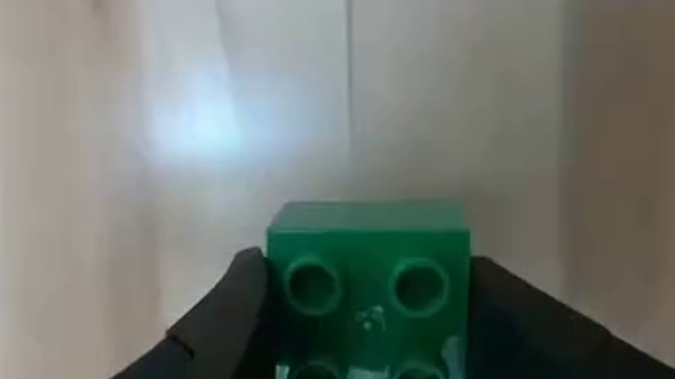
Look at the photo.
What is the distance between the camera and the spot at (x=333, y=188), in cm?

The spot at (x=333, y=188) lies at roughly 13.6 cm from the camera.

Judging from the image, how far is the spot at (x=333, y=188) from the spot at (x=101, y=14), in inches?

From the spot at (x=333, y=188) to the spot at (x=101, y=14) it is 2.5 in.

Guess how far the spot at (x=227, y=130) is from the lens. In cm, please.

The z-distance from the camera to the spot at (x=227, y=130) is 13.5 cm.

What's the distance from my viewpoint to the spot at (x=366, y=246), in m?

The range from the camera to the spot at (x=366, y=246) is 0.097 m.

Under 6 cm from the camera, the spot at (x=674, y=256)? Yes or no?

no

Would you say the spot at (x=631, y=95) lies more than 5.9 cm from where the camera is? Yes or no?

yes

